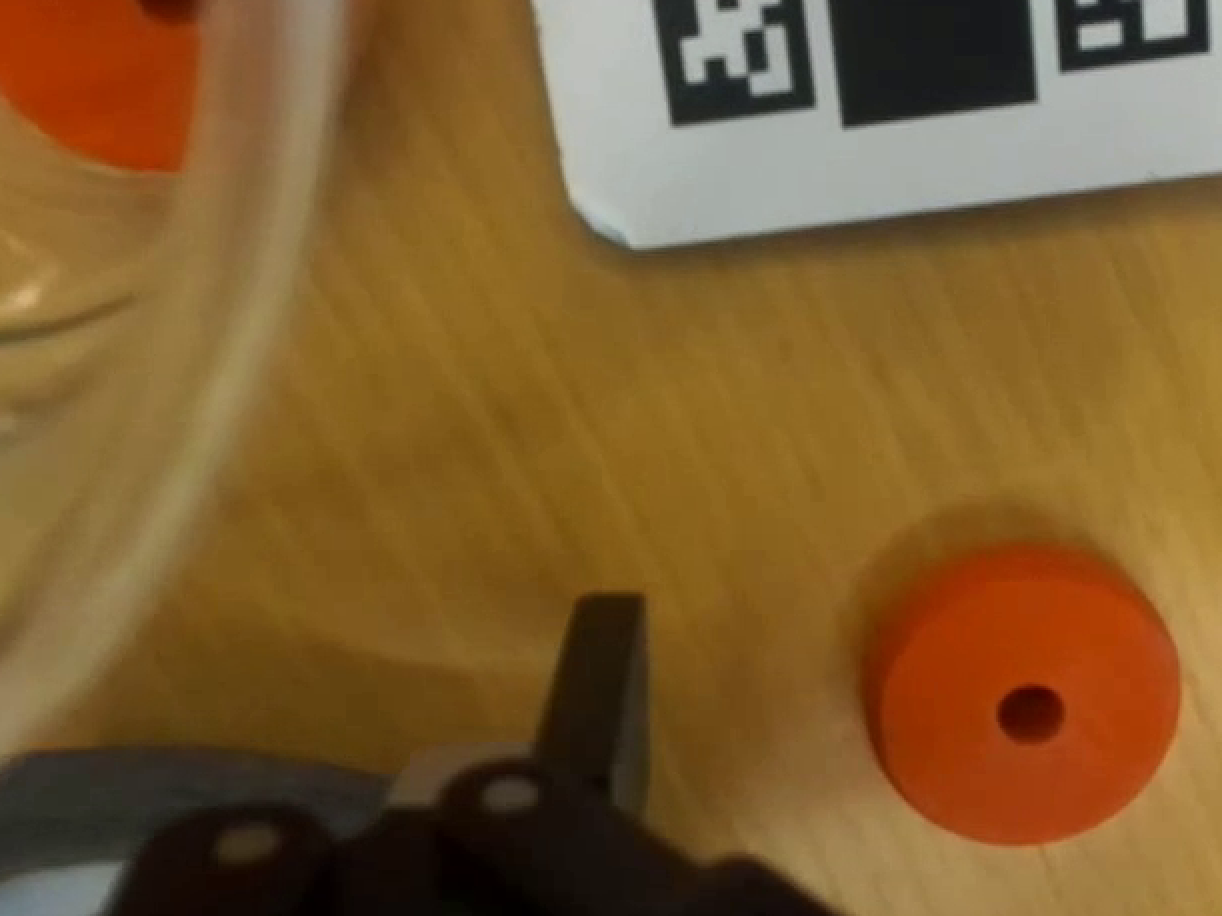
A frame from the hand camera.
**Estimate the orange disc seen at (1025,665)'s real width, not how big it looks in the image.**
37 mm.

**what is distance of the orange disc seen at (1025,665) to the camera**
171 mm.

